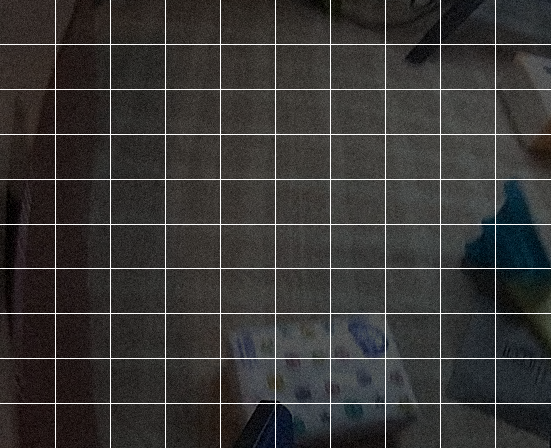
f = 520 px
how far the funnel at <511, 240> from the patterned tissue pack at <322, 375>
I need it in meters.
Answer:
approx. 0.135 m
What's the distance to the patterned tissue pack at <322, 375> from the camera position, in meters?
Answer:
approx. 0.211 m
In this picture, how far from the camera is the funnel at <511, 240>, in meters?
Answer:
approx. 0.265 m
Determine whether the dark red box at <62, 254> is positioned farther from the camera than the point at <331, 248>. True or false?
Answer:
false
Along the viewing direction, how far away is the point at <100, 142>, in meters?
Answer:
approx. 0.322 m
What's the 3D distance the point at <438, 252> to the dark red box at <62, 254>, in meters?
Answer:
approx. 0.209 m
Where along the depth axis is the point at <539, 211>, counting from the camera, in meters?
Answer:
approx. 0.334 m
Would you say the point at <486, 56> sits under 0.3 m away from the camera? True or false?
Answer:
false
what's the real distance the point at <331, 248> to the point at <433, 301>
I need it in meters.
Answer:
approx. 0.065 m
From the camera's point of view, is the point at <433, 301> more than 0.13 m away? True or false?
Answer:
true
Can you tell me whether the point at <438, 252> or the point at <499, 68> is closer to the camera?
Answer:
the point at <438, 252>
